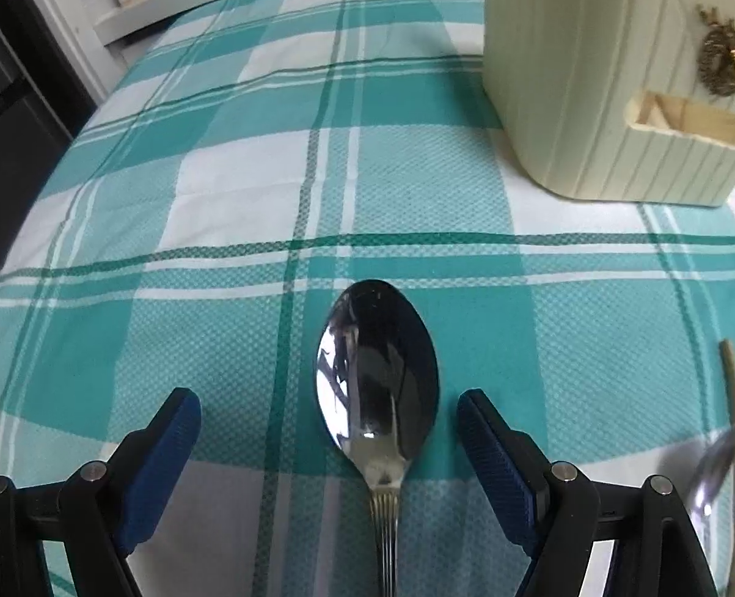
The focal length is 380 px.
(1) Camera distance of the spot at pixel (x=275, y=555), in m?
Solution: 0.103 metres
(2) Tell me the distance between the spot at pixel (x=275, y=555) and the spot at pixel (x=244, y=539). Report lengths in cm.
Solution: 1.2 centimetres
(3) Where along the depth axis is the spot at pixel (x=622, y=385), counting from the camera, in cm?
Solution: 11.7 centimetres
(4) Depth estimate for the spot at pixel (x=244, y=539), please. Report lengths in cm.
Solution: 10.6 centimetres
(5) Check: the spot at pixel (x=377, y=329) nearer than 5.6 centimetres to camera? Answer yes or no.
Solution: No
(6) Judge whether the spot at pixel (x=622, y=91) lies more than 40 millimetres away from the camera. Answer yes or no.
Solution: Yes
